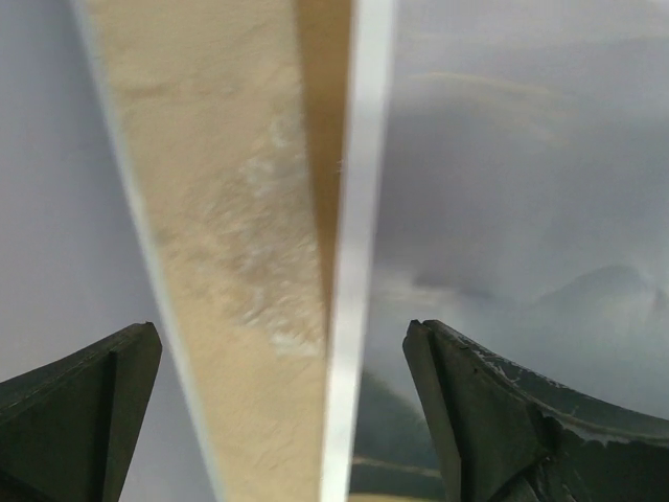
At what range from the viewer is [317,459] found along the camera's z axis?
0.723 feet

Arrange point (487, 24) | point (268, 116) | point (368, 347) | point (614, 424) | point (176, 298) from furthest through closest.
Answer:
point (176, 298) → point (368, 347) → point (268, 116) → point (487, 24) → point (614, 424)

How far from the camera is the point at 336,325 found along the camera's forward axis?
192 millimetres

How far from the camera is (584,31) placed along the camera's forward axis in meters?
0.136

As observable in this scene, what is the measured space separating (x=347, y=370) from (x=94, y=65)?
0.171 meters

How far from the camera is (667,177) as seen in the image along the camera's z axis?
0.468 ft

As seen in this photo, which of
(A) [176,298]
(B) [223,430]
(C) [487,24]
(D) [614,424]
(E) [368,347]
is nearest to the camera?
(D) [614,424]

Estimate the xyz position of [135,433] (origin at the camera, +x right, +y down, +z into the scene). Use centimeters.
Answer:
(-5.7, 5.2, 12.5)

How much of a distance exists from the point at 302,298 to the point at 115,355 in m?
0.092

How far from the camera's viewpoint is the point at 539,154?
15.0 centimetres

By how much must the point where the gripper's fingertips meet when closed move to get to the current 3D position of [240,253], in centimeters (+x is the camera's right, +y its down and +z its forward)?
(-2.5, -2.5, 4.6)

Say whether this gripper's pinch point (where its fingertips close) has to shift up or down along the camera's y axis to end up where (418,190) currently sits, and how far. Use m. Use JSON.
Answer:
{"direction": "up", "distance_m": 0.048}

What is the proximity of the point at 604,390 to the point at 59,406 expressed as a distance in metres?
0.177

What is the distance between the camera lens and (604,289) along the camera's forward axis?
15.8 centimetres

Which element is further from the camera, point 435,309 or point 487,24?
point 435,309

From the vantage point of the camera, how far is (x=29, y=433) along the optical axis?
0.077 metres

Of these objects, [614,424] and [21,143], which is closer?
[614,424]

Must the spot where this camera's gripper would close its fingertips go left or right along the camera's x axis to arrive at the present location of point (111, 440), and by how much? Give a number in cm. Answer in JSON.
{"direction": "left", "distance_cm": 4.0}

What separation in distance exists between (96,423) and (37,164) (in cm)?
16.2

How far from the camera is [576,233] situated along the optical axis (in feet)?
0.508

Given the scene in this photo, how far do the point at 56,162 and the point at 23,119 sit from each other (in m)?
0.024

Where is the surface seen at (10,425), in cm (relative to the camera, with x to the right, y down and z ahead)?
(-5.5, 2.9, 7.2)

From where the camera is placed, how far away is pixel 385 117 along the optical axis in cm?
15.9

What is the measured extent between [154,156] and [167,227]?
0.104 ft

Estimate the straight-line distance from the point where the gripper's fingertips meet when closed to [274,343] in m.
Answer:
0.060

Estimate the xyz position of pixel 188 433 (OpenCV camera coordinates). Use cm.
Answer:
(-8.2, 10.2, 24.4)

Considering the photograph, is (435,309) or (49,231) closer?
(435,309)
